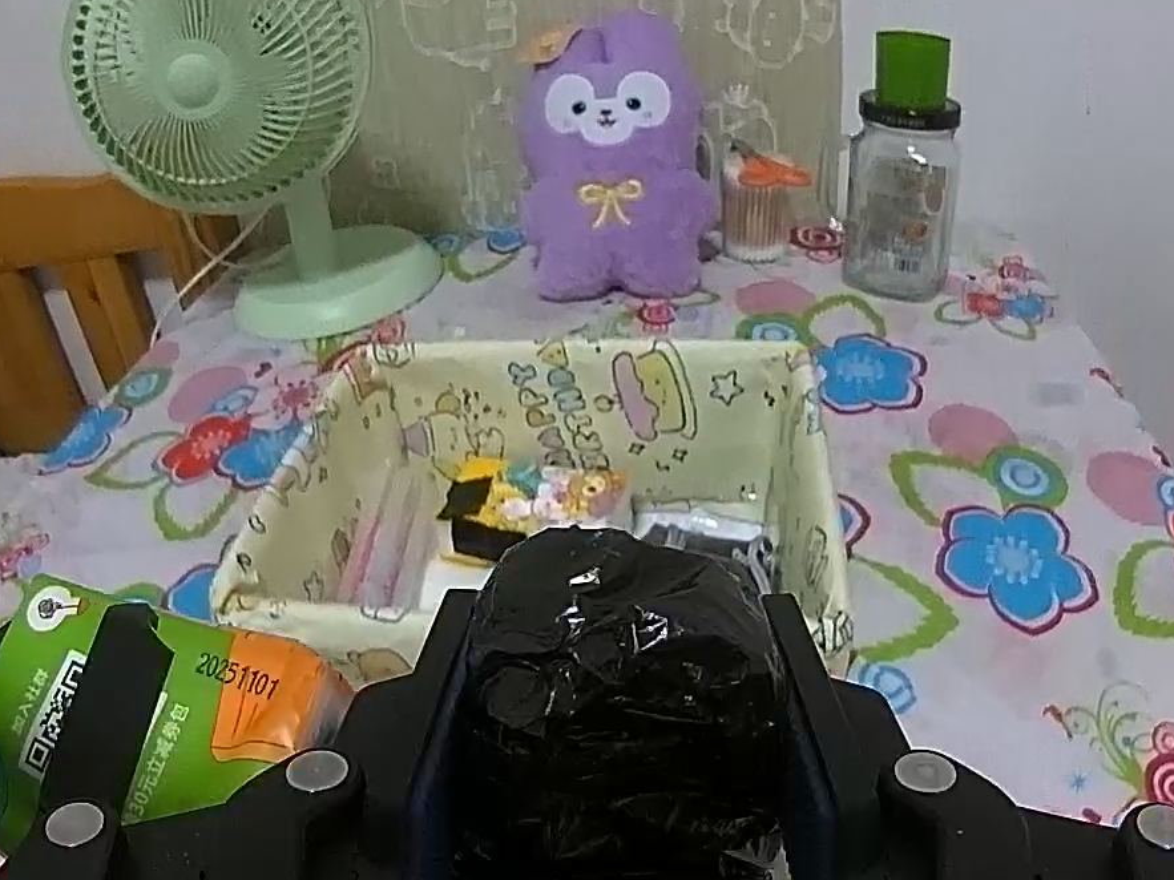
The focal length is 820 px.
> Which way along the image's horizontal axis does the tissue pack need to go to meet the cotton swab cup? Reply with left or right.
right
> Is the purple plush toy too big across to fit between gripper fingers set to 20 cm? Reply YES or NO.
NO
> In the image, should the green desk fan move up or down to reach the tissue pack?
down
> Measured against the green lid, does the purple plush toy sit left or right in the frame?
left
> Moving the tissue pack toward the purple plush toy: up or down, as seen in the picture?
up
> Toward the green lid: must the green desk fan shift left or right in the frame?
right
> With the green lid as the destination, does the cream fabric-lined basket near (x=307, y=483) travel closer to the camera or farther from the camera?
farther
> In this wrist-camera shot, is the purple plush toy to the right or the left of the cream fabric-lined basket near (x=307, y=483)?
right
